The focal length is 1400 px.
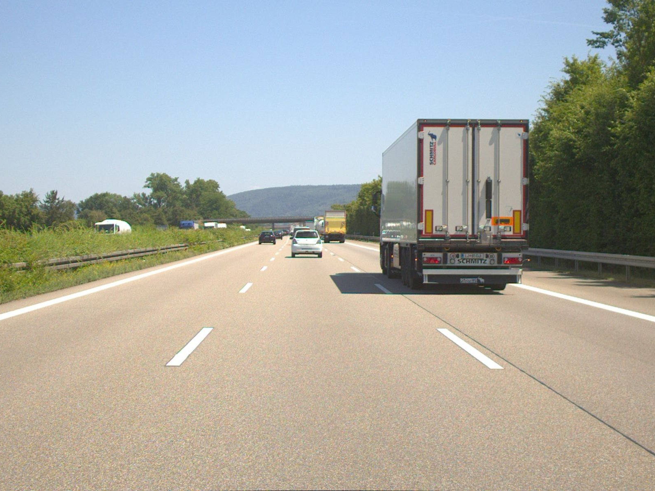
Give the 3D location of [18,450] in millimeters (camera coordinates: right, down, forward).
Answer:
(-2099, 1381, 9518)

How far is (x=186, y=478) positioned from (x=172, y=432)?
1.88m

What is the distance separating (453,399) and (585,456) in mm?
3121

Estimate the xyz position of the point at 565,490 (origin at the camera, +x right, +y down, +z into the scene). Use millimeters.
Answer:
(1400, 1428, 8242)

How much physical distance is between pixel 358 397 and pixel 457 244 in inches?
746

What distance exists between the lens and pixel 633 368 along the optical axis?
15.6 meters

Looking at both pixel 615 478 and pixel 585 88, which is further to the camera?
pixel 585 88

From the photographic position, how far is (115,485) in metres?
8.39

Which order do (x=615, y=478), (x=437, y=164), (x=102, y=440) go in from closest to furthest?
(x=615, y=478), (x=102, y=440), (x=437, y=164)

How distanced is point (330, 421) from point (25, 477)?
126 inches

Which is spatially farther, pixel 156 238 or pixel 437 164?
pixel 156 238

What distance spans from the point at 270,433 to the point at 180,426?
79cm

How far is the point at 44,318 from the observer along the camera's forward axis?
23252 mm

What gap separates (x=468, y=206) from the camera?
3142 cm

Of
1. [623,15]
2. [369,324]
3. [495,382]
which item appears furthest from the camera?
[623,15]

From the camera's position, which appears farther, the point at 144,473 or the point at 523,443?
the point at 523,443

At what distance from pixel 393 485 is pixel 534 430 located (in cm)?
241

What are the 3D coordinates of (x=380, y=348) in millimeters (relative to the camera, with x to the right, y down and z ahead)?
(668, 1298, 17785)

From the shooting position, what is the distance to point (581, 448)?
32.3 feet

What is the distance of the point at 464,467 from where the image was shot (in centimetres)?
901

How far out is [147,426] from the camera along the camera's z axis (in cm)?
1068

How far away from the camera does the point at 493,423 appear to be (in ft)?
35.9

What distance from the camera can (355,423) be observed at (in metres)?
10.9
